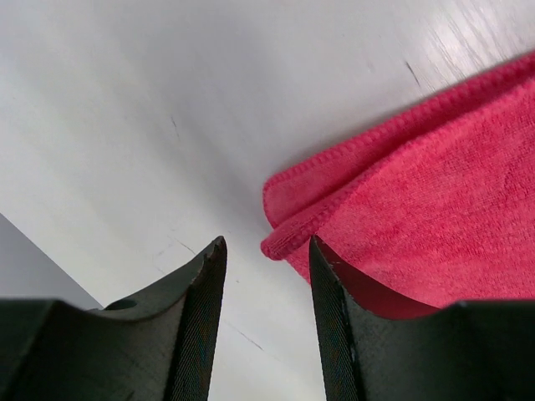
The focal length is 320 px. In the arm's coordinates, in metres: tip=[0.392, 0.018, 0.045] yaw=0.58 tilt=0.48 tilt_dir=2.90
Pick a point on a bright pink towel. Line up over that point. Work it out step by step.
Bright pink towel: at (422, 200)
Spot straight below the gripper: (275, 209)
Gap right in the image ≈ 0.068 m
Gap up in the image ≈ 0.018 m
Image right, in the arm's axes = (cos(yaw), sin(yaw)) = (cos(0.58), sin(0.58)) = (0.836, 0.548)
Image up, in the arm's axes = (-sin(yaw), cos(yaw)) = (-0.548, 0.836)
Move = gap right × image right + gap up × image up = 0.068 × (0.836, 0.548) + 0.018 × (-0.548, 0.836) = (0.047, 0.052) m
Goal = tip + move = (0.392, 0.018) + (0.047, 0.052) = (0.439, 0.070) m
Distance to move = √(0.047² + 0.052²) = 0.070 m
Lined up before the move (within 0.02 m)? 0.070 ≥ 0.02, so no
